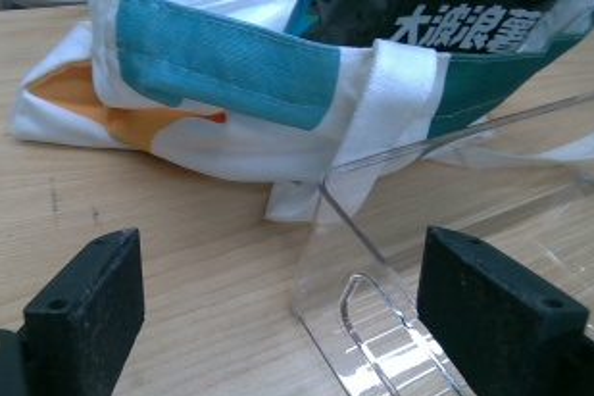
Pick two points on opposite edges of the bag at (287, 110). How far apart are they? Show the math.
Actual size: about 26.5 cm
Opposite edges: (14, 110), (489, 110)
Size in pixels = 489 - 14 = 475 px
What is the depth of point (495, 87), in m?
0.180
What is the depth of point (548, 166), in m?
0.297
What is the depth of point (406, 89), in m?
0.148
